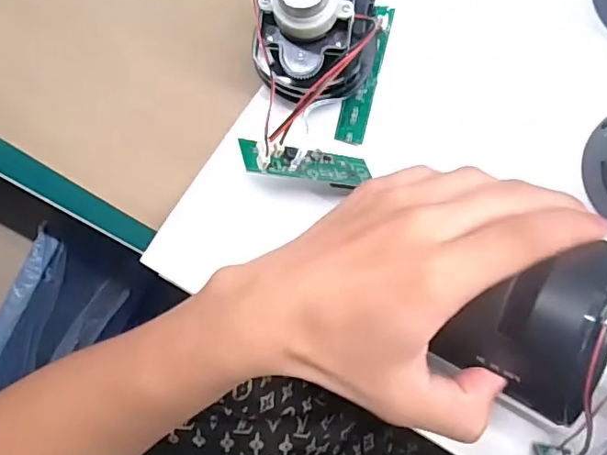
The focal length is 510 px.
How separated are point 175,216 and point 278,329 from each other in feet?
0.349

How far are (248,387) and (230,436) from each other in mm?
35

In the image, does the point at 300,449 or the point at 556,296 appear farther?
the point at 300,449

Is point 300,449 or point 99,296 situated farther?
point 99,296

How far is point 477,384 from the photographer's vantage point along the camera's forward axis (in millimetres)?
199

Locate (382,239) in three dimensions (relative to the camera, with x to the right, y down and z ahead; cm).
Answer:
(3.1, 0.5, 20.2)

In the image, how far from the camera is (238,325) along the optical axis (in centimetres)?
21.4

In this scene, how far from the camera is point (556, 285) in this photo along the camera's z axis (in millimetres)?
192

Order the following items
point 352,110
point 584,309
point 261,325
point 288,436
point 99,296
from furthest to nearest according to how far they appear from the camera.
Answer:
point 99,296 > point 288,436 > point 352,110 > point 261,325 > point 584,309

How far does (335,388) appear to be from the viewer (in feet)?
0.685

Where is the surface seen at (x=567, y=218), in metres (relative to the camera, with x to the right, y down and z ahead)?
(0.103, -0.004, 0.200)

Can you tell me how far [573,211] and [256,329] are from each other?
136 millimetres

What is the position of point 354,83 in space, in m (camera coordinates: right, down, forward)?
(0.028, -0.080, 0.284)

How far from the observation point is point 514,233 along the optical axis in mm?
195

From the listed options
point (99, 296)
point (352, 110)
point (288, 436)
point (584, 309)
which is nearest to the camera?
point (584, 309)

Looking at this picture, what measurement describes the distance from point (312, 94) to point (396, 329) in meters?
0.115

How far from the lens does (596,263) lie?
0.191 meters

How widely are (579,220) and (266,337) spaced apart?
0.433 feet

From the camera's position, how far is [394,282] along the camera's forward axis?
0.193 m

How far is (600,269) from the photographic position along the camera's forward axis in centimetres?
18.9

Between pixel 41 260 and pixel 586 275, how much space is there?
441 mm

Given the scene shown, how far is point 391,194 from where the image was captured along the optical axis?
0.219 m

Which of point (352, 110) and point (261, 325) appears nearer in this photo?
point (261, 325)
